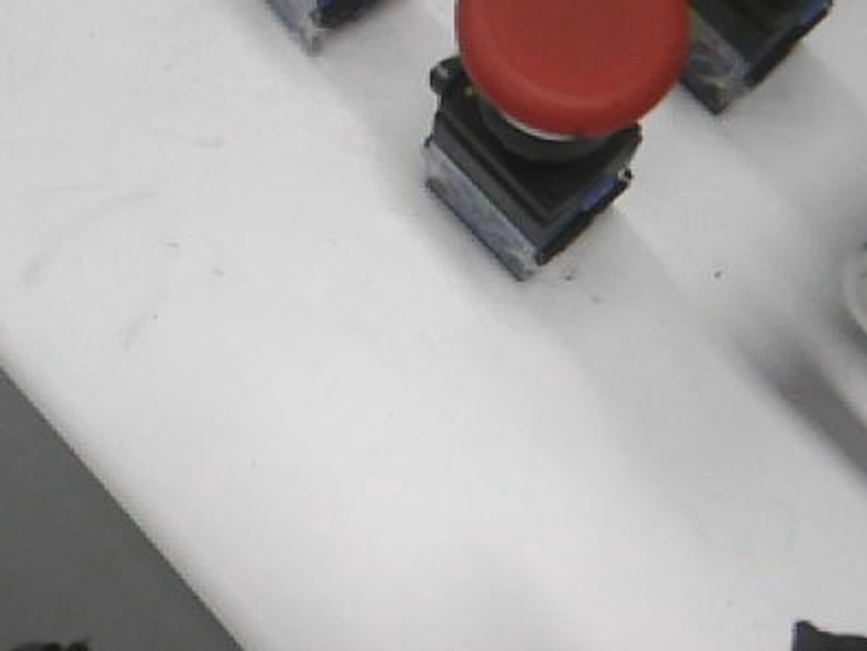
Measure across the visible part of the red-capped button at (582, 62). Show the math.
True size ≈ 3.6 cm
Edge pixels: (464, 62), (684, 62)
Apparent size = 684 − 464 = 220 px
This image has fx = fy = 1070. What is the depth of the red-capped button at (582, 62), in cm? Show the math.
Distance = focal length × true size ÷ apparent size = 1070 × 3.6 ÷ 220 = 17.5 cm
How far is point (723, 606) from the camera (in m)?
0.234
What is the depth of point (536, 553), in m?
0.234
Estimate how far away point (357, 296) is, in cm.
24.0
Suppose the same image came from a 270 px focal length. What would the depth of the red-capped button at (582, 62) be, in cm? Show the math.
Distance = focal length × true size ÷ apparent size = 270 × 3.6 ÷ 220 = 4.4 cm
